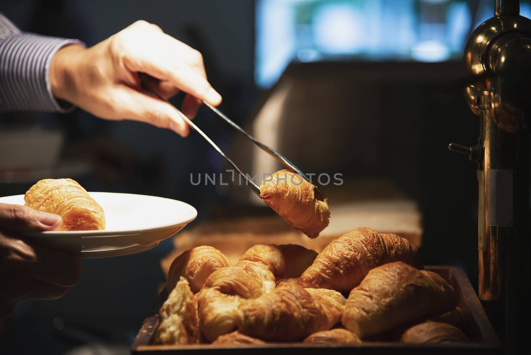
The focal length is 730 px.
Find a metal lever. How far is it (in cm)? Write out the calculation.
Pixel: (466, 151)
Endpoints: (448, 144), (479, 155)
Span in the image = sqrt((479 - 448)^2 + (155 - 144)^2) = 33 px
True span: about 3.4 cm
Depth = focal length * true span / span in the image = 730 * 3.4 / 33 = 75.2 cm
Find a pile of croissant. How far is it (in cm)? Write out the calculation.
Pixel: (309, 296)
Endpoints: (163, 304), (454, 294)
Span in the image = sqrt((454 - 163)^2 + (304 - 294)^2) = 291 px
True span: about 27.6 cm
Depth = focal length * true span / span in the image = 730 * 27.6 / 291 = 69.2 cm
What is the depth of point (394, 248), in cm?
76.1
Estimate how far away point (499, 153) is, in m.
0.752
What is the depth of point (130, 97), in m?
1.092
